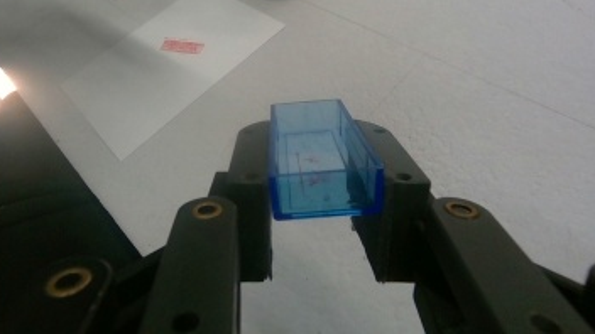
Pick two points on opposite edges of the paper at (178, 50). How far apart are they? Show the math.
Actual size ≈ 14.5 cm
Edge pixels: (91, 123), (238, 1)
Size in the image = sqrt((238 - 91)^2 + (123 - 1)^2) = 191 px
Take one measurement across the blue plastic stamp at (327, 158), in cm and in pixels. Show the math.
Actual size ≈ 2.4 cm
Edge pixels: (270, 161), (376, 156)
Size in the image = sqrt((376 - 270)^2 + (161 - 156)^2) = 106 px
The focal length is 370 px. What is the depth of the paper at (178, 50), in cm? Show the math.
Distance = focal length * actual size / size in the image = 370 * 14.5 / 191 = 28.1 cm
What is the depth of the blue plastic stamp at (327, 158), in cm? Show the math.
Distance = focal length * actual size / size in the image = 370 * 2.4 / 106 = 8.4 cm
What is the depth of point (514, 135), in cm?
18.9
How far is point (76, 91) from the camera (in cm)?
27.5
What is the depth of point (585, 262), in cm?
15.2
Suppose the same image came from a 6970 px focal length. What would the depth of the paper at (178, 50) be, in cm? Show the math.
Distance = focal length * actual size / size in the image = 6970 * 14.5 / 191 = 529.1 cm
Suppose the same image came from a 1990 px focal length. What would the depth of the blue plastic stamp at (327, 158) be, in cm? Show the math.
Distance = focal length * actual size / size in the image = 1990 * 2.4 / 106 = 45.1 cm
